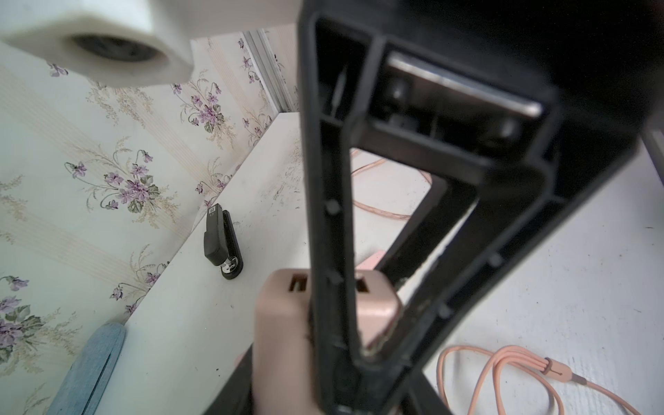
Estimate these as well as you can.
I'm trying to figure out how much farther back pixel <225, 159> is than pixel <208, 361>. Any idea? about 26.9 cm
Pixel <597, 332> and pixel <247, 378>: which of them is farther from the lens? pixel <597, 332>
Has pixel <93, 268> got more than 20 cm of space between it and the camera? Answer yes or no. yes
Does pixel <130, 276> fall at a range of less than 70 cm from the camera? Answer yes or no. yes
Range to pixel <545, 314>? about 25.0 cm
